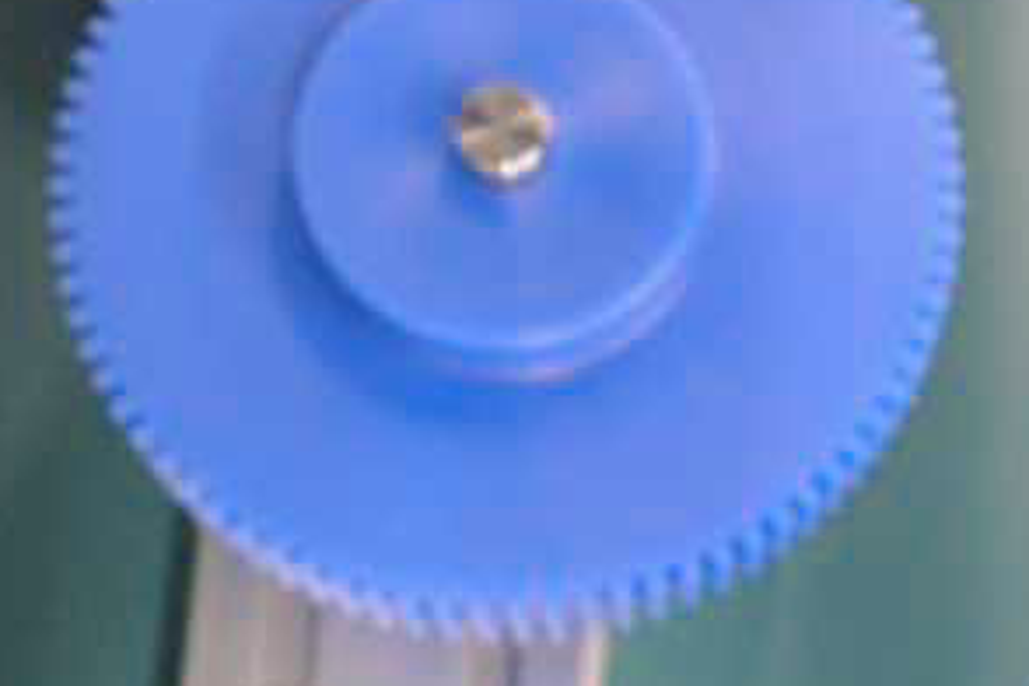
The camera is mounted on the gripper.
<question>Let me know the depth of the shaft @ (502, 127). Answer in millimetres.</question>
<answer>The depth is 287 millimetres.</answer>
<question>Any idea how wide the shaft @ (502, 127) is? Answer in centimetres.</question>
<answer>Maybe 1.2 centimetres.</answer>
